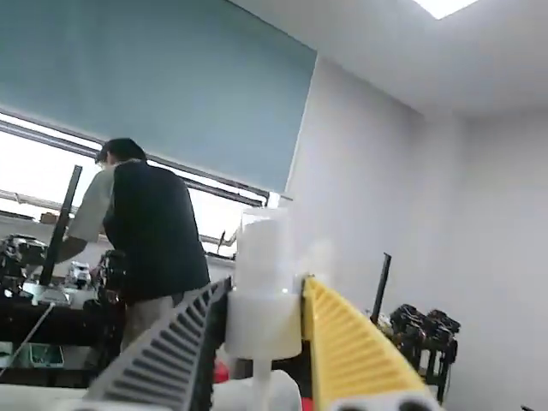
Camera distance of the teal roller blind at column 155, row 95? (Unit: m) No need to be exact. Return JSON.
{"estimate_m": 2.4}

Checking: how far is the point at column 378, row 62 from my camera right now? (Unit: m) No need to be exact. Return JSON.
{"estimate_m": 2.9}

Which is nearer to us in this shot, the point at column 309, row 145 or the point at column 41, row 14? Return JSON.
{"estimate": "point at column 41, row 14"}

What distance separates the point at column 402, row 43 from the camera? (Unit: m) No need to be exact. Return JSON.
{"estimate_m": 2.6}

How much is the distance from the teal roller blind at column 155, row 95 to the point at column 309, row 145? (Unit: m) No need to be exact. Return JSON.
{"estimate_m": 1.2}

For the log: distance between the point at column 41, row 14 and the point at column 378, row 62? (Unit: m) No need to be exact. Return JSON.
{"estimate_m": 2.2}

For the log: distance between the point at column 402, row 43 and the point at column 468, row 160? (Unit: m) No need to be exact. Return JSON.
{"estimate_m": 1.1}

